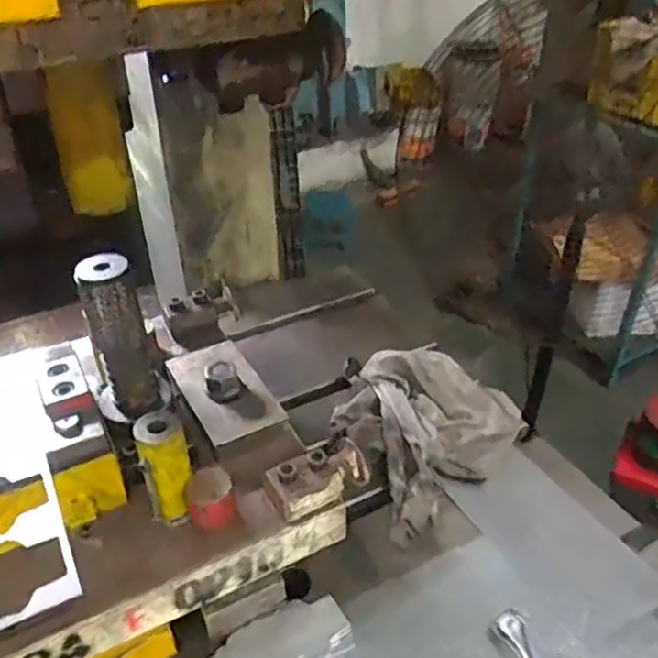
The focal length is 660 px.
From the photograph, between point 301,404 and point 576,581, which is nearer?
point 576,581

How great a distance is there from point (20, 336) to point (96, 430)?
95.2cm

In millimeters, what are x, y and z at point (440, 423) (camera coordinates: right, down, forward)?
(142, 121, 839)

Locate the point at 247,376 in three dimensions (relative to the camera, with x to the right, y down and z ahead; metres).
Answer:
(-0.086, 0.050, 0.701)

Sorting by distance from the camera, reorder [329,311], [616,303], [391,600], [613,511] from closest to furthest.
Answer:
[391,600] → [613,511] → [329,311] → [616,303]

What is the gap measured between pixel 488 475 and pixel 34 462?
0.501 metres

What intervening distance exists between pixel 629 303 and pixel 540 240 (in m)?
0.404

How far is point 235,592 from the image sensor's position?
58.5cm

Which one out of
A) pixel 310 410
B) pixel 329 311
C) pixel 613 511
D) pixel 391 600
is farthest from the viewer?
pixel 329 311

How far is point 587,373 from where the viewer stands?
2752 millimetres

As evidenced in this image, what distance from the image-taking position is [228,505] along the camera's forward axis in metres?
0.569

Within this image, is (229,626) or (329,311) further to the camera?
(329,311)

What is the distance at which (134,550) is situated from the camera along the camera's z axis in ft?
1.861

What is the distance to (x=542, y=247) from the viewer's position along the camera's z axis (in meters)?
2.561

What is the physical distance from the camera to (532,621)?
635 millimetres

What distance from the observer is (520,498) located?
76.6cm

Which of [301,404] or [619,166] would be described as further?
[619,166]

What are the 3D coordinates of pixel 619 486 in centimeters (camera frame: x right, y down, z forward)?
(52.3, 28.4, 118.8)

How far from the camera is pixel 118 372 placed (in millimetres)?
619

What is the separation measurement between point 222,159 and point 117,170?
2.185ft

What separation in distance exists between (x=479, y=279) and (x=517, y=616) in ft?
7.686

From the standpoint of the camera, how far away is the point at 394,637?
0.634 m

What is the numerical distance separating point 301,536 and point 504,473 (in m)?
0.301
